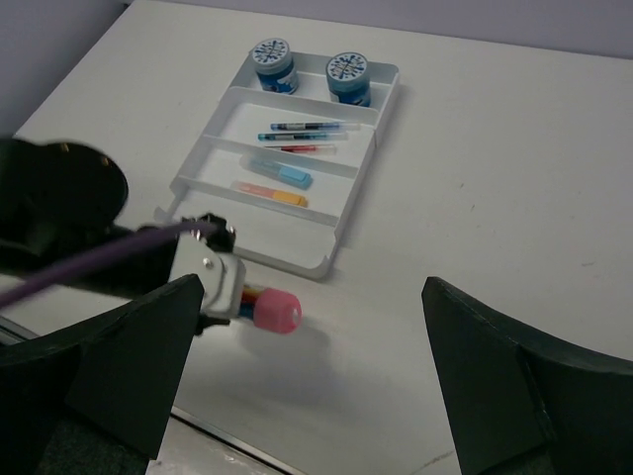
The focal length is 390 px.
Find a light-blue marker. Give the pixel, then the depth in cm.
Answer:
(282, 173), 57.5 cm

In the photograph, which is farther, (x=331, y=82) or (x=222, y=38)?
(x=222, y=38)

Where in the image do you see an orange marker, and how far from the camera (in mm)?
(272, 193), 567 mm

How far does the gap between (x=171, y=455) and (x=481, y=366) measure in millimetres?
453

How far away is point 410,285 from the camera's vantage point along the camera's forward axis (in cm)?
48.3

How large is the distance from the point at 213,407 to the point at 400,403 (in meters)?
0.22

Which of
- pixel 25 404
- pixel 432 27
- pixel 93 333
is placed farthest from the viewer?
pixel 432 27

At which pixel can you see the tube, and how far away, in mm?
(272, 310), 372 mm

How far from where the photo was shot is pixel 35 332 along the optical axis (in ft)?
1.75

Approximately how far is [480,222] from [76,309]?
0.57 m

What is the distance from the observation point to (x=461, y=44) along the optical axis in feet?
2.16

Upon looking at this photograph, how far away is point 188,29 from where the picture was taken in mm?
793

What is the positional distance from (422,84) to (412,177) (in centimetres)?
18.4

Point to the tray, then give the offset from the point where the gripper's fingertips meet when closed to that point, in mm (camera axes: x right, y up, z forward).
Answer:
[341,223], offset (27, 34, 362)

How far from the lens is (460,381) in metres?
0.11

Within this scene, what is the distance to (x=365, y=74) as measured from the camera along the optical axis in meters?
0.57

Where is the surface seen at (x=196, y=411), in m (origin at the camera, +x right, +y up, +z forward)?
(-0.152, -0.208, 0.454)

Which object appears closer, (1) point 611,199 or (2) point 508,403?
(2) point 508,403

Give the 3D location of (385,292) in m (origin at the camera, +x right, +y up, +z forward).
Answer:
(0.075, -0.072, 0.484)

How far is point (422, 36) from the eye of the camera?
26.86 inches

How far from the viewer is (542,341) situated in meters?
0.08
